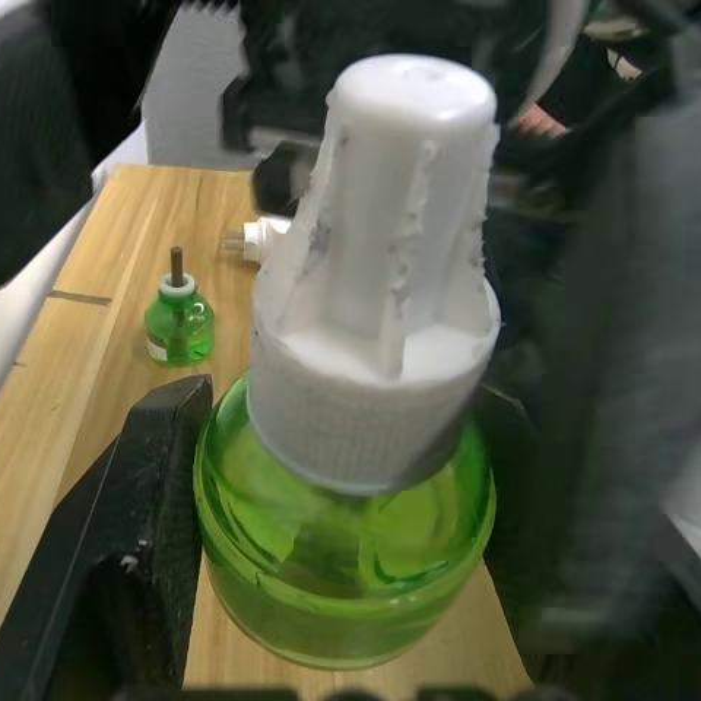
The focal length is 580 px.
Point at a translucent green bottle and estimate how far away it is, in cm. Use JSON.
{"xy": [343, 542], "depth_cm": 6.6}
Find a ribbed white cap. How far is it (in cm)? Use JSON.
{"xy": [395, 278], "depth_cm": 5.4}
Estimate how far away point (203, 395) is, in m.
0.08
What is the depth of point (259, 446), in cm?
6.9
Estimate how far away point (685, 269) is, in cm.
6.0
